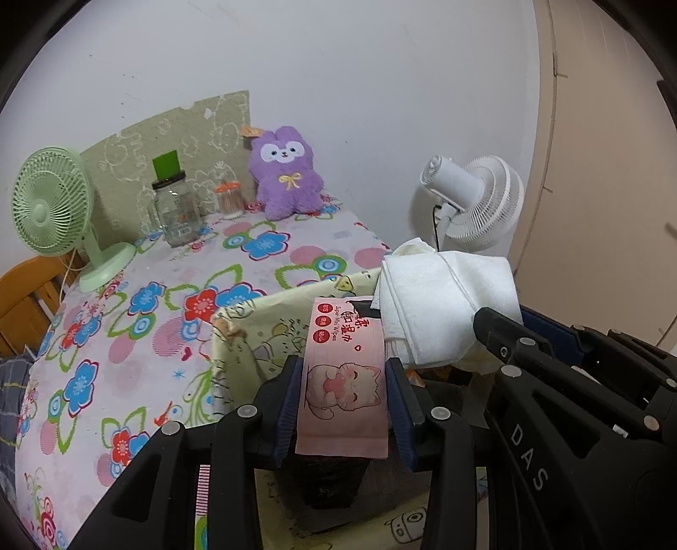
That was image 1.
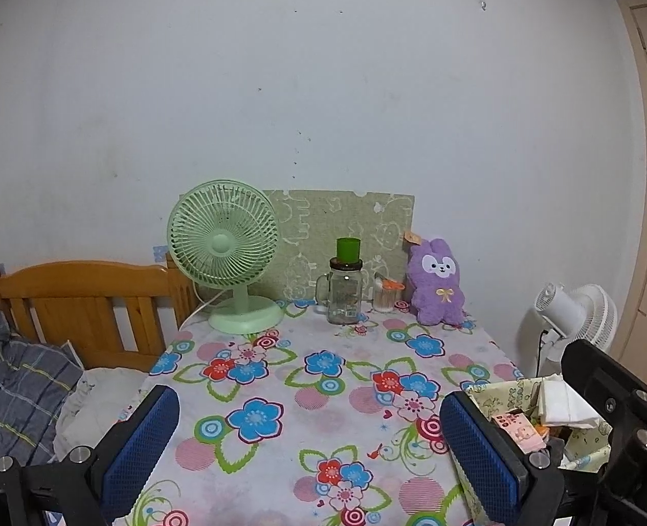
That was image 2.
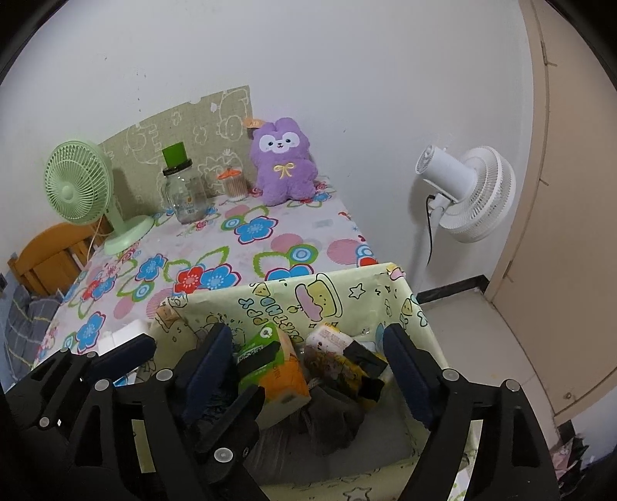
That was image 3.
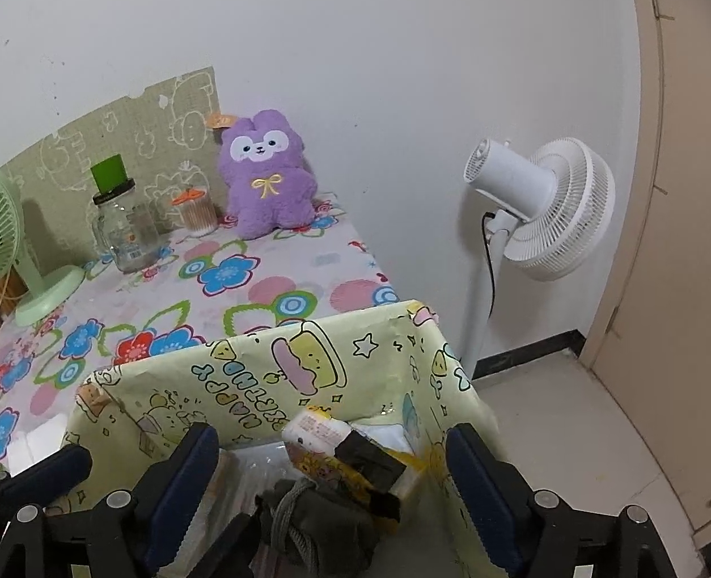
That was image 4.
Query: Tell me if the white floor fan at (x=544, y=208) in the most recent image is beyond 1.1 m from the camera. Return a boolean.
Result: False
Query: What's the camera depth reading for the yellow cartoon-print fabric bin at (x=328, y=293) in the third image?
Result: About 0.177 m
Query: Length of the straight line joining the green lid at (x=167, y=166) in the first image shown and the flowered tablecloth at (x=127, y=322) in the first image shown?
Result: About 0.281 m
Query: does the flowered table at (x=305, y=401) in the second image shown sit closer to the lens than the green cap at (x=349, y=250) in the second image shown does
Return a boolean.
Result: True
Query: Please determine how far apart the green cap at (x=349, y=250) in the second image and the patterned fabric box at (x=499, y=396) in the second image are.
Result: About 0.420 m
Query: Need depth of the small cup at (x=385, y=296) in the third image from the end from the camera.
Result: About 0.747 m
